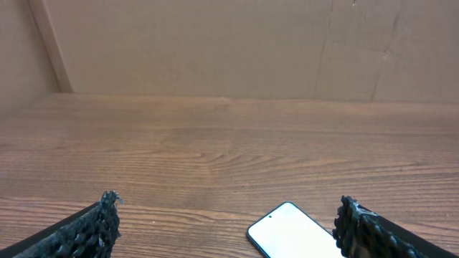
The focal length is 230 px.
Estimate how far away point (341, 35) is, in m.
0.531
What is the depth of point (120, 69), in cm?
61.4
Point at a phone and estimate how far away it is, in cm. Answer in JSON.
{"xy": [285, 235], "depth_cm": 26.1}
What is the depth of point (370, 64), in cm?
55.6
